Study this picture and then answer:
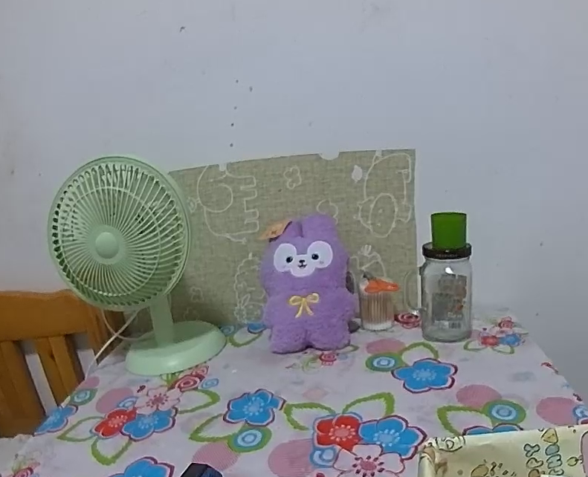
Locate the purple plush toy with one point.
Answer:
[307, 284]

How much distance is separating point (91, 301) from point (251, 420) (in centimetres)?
31.2

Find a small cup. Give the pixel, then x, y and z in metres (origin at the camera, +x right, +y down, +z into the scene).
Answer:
(377, 307), at (0.133, 0.111, 0.719)

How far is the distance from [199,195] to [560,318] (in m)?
0.711

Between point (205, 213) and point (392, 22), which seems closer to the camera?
point (392, 22)

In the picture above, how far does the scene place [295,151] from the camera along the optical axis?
776 millimetres

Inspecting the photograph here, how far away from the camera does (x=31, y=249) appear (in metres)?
0.871

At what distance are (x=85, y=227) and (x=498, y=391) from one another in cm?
58.1

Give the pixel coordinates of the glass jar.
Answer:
[447, 291]

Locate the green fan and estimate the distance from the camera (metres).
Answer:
(124,262), 0.598 metres

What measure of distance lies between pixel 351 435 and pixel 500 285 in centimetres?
46.3

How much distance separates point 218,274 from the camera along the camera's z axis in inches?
32.77

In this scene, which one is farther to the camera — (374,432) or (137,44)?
(137,44)

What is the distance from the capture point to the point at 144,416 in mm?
548

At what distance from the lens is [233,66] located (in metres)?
0.762

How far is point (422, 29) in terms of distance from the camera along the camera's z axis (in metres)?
0.707

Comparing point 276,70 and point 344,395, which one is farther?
point 276,70

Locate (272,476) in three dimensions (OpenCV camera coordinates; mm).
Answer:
(-29, 226, 402)

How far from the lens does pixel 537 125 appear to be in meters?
0.705

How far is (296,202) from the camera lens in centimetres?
79.2

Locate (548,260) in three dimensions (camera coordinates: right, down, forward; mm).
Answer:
(458, 26, 741)
